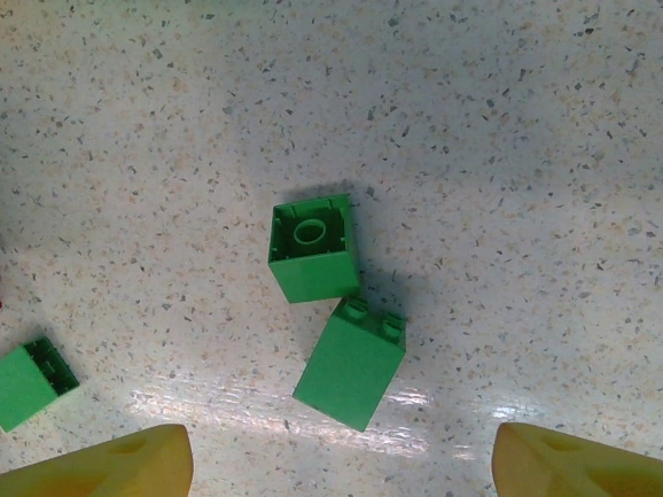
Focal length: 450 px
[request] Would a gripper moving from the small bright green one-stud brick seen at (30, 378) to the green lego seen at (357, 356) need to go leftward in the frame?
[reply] No
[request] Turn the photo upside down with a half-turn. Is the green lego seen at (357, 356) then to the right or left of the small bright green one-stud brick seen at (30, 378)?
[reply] Left
